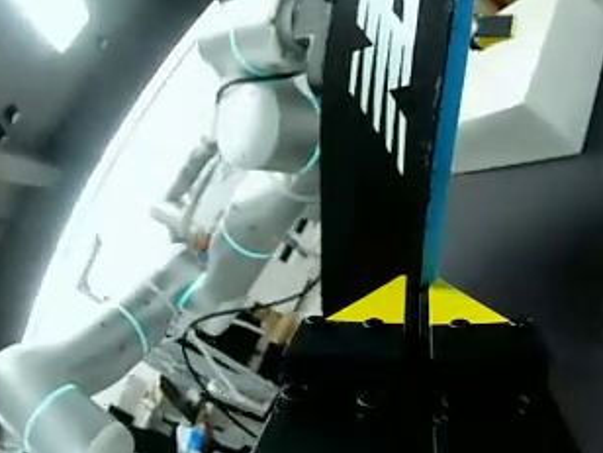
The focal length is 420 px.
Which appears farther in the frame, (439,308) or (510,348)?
(439,308)

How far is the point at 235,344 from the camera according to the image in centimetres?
445.0

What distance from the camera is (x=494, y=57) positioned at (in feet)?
2.029

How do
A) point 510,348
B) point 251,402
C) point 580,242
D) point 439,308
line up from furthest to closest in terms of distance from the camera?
point 251,402 > point 580,242 > point 439,308 > point 510,348

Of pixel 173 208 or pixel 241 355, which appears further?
pixel 241 355

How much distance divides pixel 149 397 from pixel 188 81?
3828mm

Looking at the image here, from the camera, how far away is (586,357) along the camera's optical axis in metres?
0.371

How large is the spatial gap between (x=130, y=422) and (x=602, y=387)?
546.0 cm

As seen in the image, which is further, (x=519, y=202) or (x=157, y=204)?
(x=157, y=204)

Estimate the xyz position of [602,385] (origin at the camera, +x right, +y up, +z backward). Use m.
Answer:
(0.293, -0.191, -0.335)

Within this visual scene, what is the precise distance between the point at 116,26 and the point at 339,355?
525.7cm

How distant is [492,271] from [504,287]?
0.157 feet

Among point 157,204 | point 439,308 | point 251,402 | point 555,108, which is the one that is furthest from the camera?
point 251,402

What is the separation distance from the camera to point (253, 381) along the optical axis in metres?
2.149

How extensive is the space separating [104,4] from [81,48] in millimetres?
538

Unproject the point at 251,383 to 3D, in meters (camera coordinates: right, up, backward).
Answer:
(-0.309, -0.850, -2.146)

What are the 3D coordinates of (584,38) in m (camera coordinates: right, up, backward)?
(0.457, 0.298, -0.510)

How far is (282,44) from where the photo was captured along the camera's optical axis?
373mm

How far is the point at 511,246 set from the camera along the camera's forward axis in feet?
1.917

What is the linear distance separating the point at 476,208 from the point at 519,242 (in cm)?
16.7

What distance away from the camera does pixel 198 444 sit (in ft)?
5.540

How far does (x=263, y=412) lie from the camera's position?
2.149 m

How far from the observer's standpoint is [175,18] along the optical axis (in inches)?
177.05
